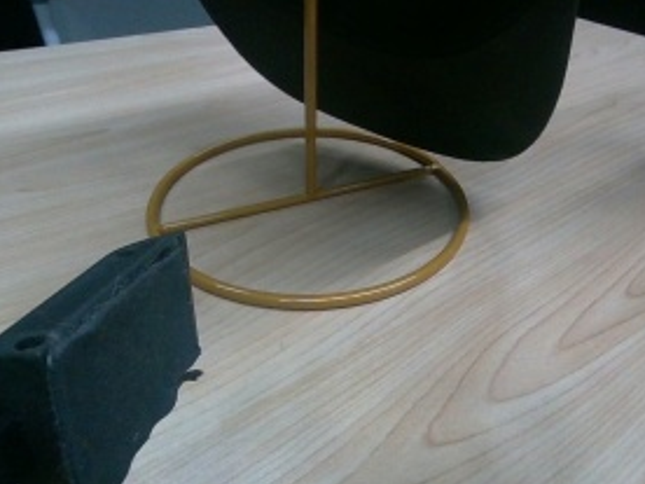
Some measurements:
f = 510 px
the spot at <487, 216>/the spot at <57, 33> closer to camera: the spot at <487, 216>
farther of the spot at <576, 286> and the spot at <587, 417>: the spot at <576, 286>
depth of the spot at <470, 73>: 186 mm
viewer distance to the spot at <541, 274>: 217 mm
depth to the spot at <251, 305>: 206 mm
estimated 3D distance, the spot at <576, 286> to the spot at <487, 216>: 61 mm
